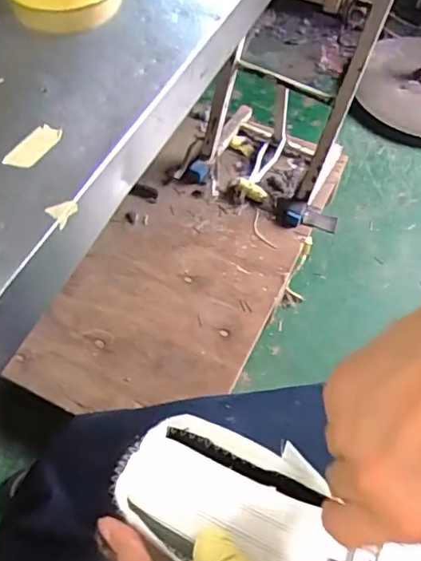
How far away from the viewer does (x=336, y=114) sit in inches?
40.00

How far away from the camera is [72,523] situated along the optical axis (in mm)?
393

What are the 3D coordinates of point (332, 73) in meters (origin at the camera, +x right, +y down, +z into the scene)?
(0.364, -0.617, 1.621)

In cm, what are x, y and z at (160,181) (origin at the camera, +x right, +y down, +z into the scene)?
(-11.0, -21.9, 119.9)

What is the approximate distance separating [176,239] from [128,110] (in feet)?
2.322

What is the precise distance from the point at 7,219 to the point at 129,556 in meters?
0.214

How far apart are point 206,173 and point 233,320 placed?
36.8 cm

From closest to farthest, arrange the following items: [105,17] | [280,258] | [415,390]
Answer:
[415,390]
[105,17]
[280,258]

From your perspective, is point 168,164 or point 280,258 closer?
point 280,258

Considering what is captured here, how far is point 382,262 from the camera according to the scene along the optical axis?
122.3 cm

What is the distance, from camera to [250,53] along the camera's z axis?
171.1cm

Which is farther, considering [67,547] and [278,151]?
[278,151]

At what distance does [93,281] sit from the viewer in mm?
1036

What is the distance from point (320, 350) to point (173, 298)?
31.2 centimetres

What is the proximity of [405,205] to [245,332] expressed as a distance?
0.597 metres

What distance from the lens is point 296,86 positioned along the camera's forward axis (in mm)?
1023

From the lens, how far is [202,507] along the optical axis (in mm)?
338

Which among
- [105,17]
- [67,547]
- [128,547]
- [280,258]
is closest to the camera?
[128,547]

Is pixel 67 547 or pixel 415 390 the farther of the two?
pixel 67 547

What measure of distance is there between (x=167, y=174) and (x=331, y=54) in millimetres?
786

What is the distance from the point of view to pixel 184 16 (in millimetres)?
473

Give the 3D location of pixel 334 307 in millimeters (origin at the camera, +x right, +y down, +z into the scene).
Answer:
(261, 57, 1157)

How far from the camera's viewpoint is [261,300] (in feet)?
3.337
